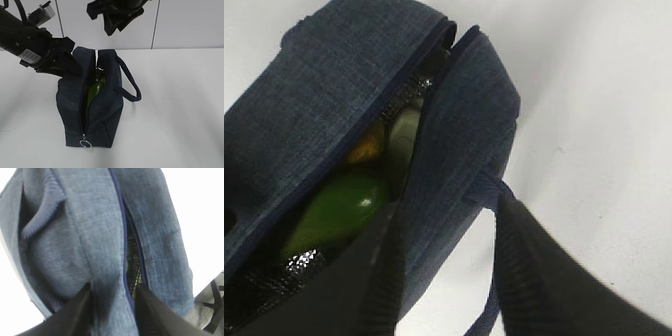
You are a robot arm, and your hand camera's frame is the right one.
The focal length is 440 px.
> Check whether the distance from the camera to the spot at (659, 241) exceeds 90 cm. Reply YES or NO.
NO
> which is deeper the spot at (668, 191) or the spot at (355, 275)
That would be the spot at (668, 191).
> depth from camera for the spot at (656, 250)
The camera is 40.7 cm from the spot at (656, 250).
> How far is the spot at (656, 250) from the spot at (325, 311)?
Just about 39.7 cm.
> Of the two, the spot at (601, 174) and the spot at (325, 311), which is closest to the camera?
The closer one is the spot at (325, 311).
